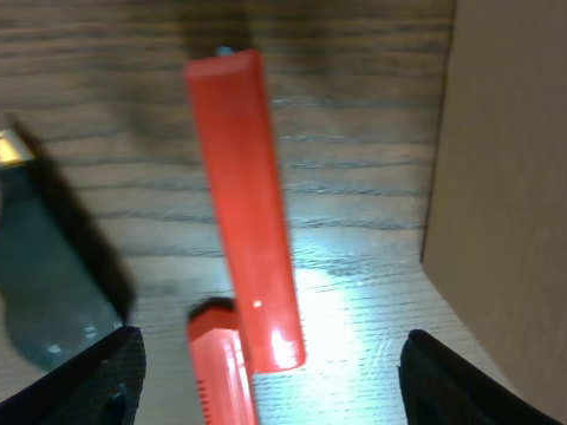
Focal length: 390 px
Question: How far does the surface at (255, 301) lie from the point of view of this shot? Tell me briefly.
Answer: Depth: 12.1 cm.

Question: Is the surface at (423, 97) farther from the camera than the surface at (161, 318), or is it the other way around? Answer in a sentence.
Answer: The farther one is the surface at (161, 318).

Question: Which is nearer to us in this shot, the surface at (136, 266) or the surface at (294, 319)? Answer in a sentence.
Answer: The surface at (294, 319) is closer.

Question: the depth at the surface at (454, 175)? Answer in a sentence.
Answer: That's 13.6 cm.

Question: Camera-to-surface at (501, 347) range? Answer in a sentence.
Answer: The camera is 10.9 cm from the surface at (501, 347).

